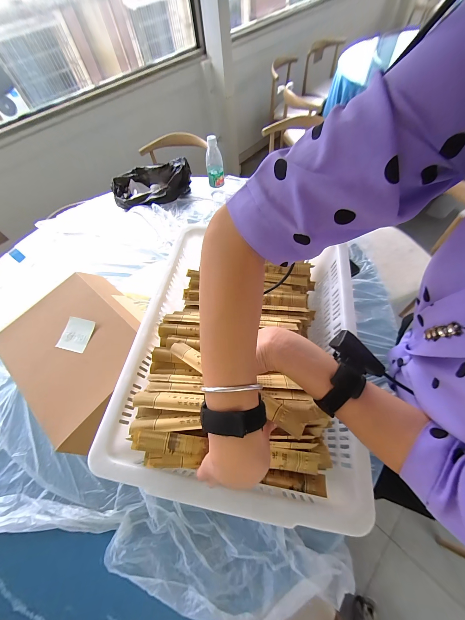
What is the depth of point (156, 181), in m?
0.919
